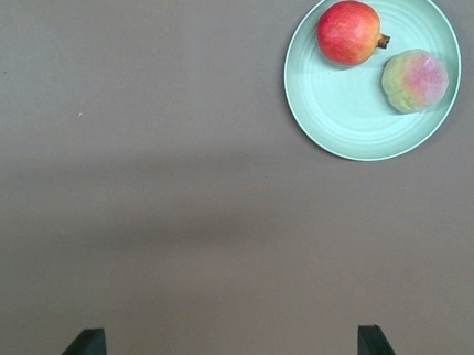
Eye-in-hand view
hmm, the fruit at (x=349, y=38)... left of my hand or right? right
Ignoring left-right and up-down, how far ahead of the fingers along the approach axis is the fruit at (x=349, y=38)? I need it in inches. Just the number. 13.9
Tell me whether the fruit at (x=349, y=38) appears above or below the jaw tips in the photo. above
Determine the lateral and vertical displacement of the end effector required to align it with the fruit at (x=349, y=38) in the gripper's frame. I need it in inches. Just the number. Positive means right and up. (4.7, 7.2)
